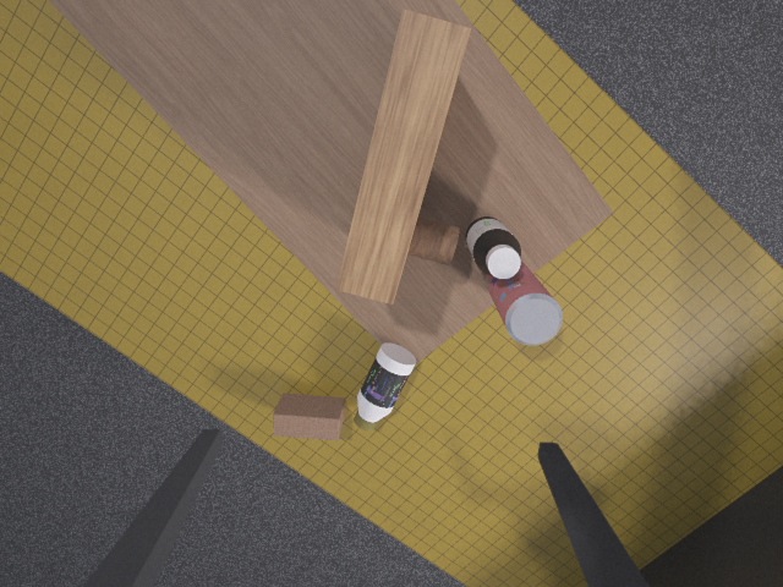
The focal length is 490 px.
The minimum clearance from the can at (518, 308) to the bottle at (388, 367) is 11.9 cm.
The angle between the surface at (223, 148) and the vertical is 90°.
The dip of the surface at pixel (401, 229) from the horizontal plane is 0°.
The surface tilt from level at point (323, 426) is 0°.
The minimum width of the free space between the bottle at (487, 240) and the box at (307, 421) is 25.4 cm.
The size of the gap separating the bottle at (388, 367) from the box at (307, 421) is 1.5 cm.
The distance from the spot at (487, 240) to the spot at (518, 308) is 7.4 cm.
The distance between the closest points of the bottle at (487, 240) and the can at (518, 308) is 0.9 cm.
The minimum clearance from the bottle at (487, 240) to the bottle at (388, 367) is 14.6 cm.
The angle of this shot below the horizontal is 71°.
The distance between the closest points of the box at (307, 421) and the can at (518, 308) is 23.4 cm.
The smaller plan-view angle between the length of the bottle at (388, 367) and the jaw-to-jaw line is 69°.
